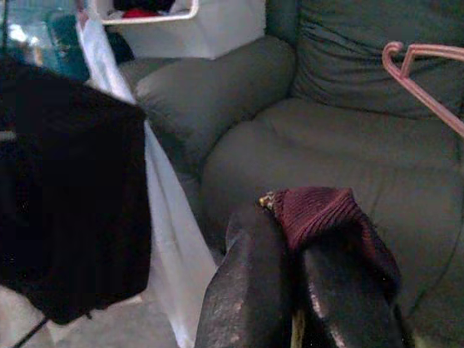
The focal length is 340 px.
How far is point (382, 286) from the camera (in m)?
0.07
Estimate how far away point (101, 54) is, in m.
0.48
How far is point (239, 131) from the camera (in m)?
0.80
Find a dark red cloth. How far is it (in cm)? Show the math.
Position in the image: (308, 212)
Opposite edges: (272, 199), (388, 250)
Size in the image = sqrt((388 - 272)^2 + (250 - 199)^2) = 127 px
True size: about 2.9 cm
Depth = focal length * true size / size in the image = 340 * 2.9 / 127 = 7.8 cm
